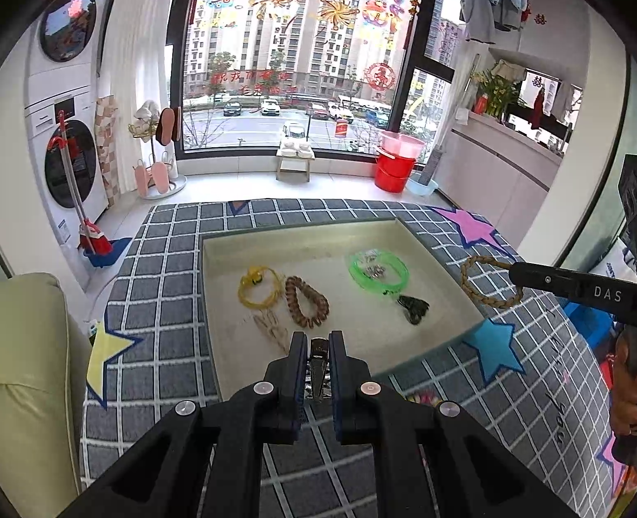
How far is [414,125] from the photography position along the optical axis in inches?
76.26

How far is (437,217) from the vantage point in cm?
49.2

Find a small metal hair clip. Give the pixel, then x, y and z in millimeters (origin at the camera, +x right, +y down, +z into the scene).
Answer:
(318, 369), at (0, 53, 115)

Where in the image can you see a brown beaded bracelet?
(308,303)

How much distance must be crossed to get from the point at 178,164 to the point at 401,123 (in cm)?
186.7

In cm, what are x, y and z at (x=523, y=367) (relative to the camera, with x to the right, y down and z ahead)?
(27.1, 13.7, 23.1)

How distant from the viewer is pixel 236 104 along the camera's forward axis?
1.60 m

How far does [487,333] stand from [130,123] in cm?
196.3

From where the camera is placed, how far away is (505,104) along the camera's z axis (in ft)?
4.68

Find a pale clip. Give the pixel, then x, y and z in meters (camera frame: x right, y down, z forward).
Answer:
(272, 327), at (-0.045, 0.066, 0.238)

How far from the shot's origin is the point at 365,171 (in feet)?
6.86

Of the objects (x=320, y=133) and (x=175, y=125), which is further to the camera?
(x=320, y=133)

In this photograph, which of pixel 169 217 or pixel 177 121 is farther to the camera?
pixel 177 121

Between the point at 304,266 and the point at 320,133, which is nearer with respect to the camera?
the point at 304,266

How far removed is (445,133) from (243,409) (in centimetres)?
240.0

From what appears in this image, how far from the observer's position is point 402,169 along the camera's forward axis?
5.976 feet

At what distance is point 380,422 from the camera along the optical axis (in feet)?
0.19

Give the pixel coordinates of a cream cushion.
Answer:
(23, 363)

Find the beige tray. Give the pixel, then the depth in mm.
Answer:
[357,321], 259 mm

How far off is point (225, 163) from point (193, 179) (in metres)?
0.28

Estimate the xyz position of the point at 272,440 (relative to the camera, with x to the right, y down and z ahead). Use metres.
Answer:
(-0.013, 0.052, 0.059)

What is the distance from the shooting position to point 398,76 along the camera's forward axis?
5.345ft

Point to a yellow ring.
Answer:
[260, 287]
